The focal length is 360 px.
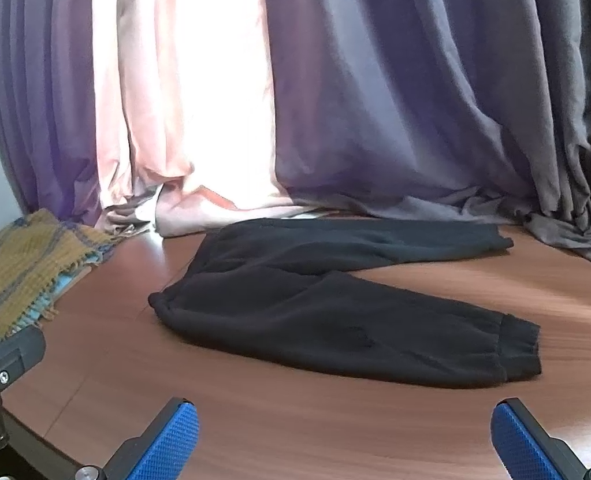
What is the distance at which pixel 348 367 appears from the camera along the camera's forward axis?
0.365 meters

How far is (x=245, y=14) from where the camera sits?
588 mm

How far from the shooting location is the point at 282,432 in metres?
0.312

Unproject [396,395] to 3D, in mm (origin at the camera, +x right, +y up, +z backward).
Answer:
(102, -158, -328)

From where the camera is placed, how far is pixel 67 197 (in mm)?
916

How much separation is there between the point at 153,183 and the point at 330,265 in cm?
50.7

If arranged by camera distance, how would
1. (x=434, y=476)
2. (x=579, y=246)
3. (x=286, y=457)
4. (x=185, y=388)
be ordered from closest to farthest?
(x=434, y=476) → (x=286, y=457) → (x=185, y=388) → (x=579, y=246)

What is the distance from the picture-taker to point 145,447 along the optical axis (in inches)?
3.02

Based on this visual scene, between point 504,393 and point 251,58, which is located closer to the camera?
point 504,393

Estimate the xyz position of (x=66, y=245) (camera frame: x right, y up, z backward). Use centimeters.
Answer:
(-57.7, 1.0, -76.3)

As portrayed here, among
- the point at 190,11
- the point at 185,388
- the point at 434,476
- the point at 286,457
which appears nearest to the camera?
the point at 434,476

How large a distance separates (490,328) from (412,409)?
0.143m

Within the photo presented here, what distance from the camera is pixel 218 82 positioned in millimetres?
648

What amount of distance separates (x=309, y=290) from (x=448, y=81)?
405mm

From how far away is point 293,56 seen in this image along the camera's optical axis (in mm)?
605

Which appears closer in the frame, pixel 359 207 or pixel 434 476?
pixel 434 476

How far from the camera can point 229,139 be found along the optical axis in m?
0.717

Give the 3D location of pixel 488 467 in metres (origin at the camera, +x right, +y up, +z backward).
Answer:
(0.165, -0.196, -0.229)

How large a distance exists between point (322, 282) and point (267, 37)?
49.3 cm

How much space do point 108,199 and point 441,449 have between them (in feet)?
3.193

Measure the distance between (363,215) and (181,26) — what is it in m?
0.553

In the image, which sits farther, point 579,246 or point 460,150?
point 460,150

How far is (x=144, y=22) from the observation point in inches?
22.32
